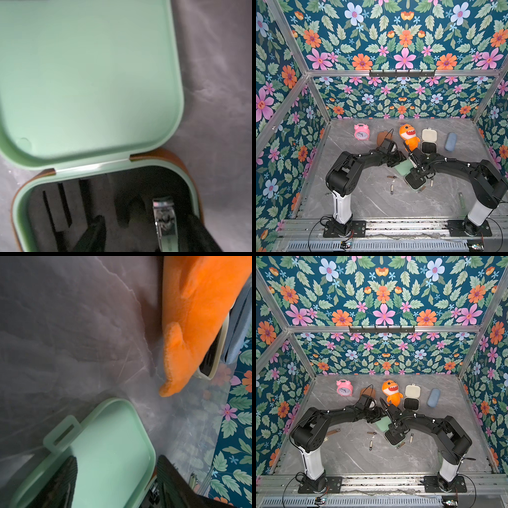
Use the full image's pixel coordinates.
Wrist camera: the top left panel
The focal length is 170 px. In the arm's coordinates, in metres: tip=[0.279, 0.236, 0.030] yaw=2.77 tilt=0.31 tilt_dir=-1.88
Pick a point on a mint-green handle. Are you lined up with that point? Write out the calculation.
Mint-green handle: at (166, 237)
Going straight down, the gripper lands at: (138, 216)
Offset right in the picture ≈ 0.017 m
Offset up in the picture ≈ -0.013 m
Picture right, in the arm's axes = (cos(yaw), sin(yaw)) = (cos(2.77), sin(2.77)) = (-0.932, 0.363)
Picture up, in the arm's axes = (-sin(yaw), cos(yaw)) = (-0.363, -0.932)
Move = offset right × picture right + offset up × picture up = 0.017 × (-0.932, 0.363) + (-0.013) × (-0.363, -0.932) = (-0.011, 0.018) m
New position = tip + move = (0.279, 0.236) + (-0.011, 0.018) = (0.268, 0.254) m
Length of the move = √((-0.011)² + 0.018²) = 0.021 m
Lined up (within 0.02 m)? 0.021 ≥ 0.02, so no
